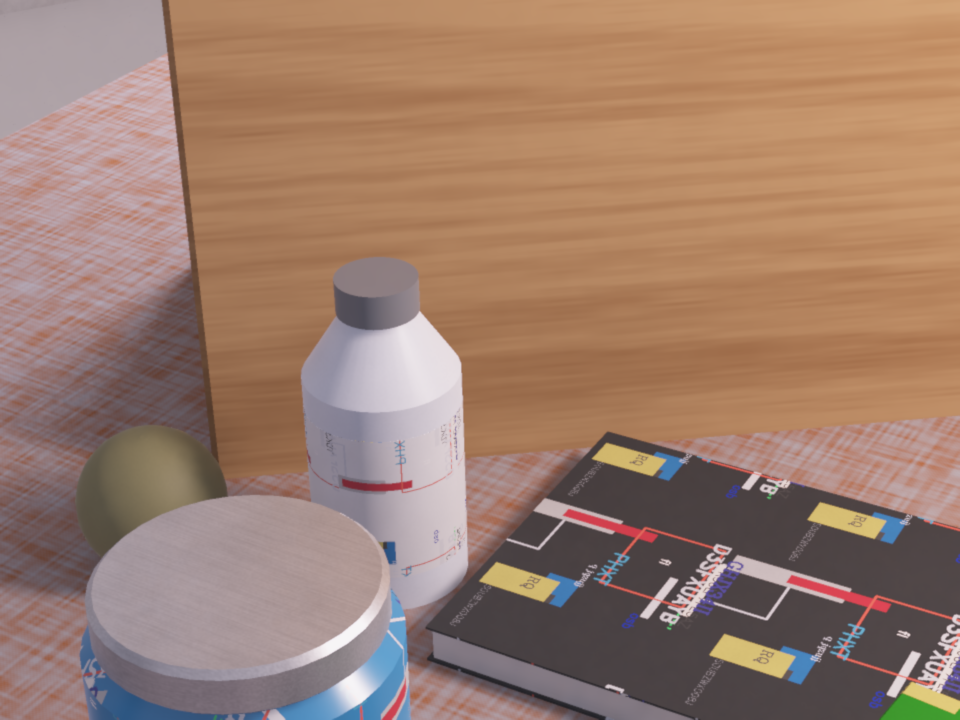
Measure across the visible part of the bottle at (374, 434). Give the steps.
Physical size ≈ 5.6 cm
Edge pixels: (306, 438), (462, 429)
Size in pixels = √((462 − 306)² + (438 − 429)²) = 156 px
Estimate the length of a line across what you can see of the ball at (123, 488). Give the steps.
Physical size ≈ 5.2 cm
Edge pixels: (77, 511), (206, 448)
Size in pixels = √((206 − 77)² + (511 − 448)²) = 144 px
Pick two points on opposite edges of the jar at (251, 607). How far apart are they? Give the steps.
Physical size ≈ 8.7 cm
Edge pixels: (85, 607), (401, 607)
Size in pixels = 401 − 85 = 316 px
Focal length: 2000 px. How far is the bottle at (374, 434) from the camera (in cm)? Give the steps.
Distance from the camera = focal length × physical size ÷ size in pixels = 2000 × 5.6 ÷ 156 = 71.8 cm
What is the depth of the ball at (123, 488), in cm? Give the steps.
Distance from the camera = focal length × physical size ÷ size in pixels = 2000 × 5.2 ÷ 144 = 72.2 cm
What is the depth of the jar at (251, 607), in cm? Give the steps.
Distance from the camera = focal length × physical size ÷ size in pixels = 2000 × 8.7 ÷ 316 = 55.1 cm
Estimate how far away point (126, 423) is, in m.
0.86
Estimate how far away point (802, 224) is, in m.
0.79
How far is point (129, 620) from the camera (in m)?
0.53
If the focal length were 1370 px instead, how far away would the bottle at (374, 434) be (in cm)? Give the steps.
Distance from the camera = focal length × physical size ÷ size in pixels = 1370 × 5.6 ÷ 156 = 49.2 cm
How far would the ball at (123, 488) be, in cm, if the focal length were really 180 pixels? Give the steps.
Distance from the camera = focal length × physical size ÷ size in pixels = 180 × 5.2 ÷ 144 = 6.5 cm
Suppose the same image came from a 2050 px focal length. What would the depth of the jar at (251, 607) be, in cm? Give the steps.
Distance from the camera = focal length × physical size ÷ size in pixels = 2050 × 8.7 ÷ 316 = 56.4 cm
